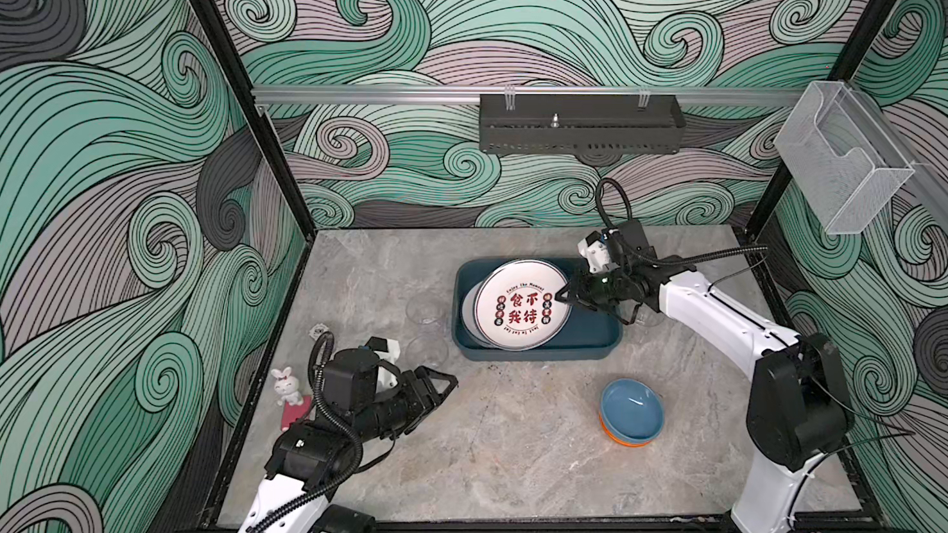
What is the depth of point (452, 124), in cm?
106.0
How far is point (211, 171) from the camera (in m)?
0.889
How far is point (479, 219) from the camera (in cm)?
127.0
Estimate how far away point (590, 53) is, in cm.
93.6
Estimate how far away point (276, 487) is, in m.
0.498
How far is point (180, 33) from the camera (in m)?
0.806
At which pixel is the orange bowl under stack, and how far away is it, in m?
(632, 445), 0.835 m
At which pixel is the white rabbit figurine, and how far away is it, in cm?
(285, 389), 86.8 cm
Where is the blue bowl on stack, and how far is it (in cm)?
(631, 410), 86.0 cm
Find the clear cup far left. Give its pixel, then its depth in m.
(423, 310), 1.060 m
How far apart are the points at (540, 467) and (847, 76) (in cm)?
97.7
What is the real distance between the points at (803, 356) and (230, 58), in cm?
108.1
